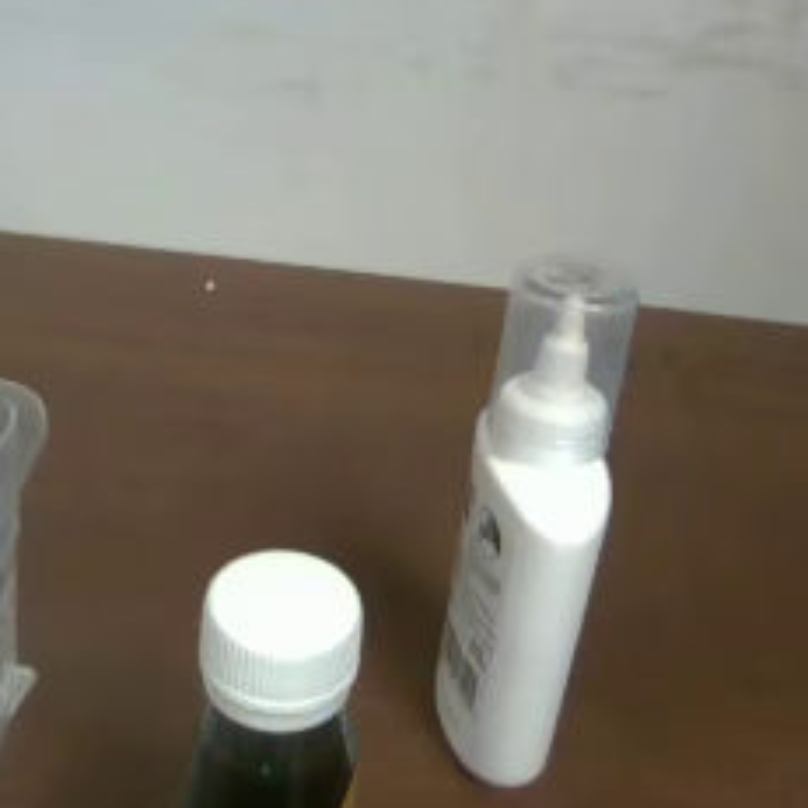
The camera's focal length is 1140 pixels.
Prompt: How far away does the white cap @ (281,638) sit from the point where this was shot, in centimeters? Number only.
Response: 20.5

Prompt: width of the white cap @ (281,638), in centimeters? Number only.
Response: 2.9

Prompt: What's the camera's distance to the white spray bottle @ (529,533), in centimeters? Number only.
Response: 27.8

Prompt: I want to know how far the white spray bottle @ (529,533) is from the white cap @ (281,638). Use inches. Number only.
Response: 3.8

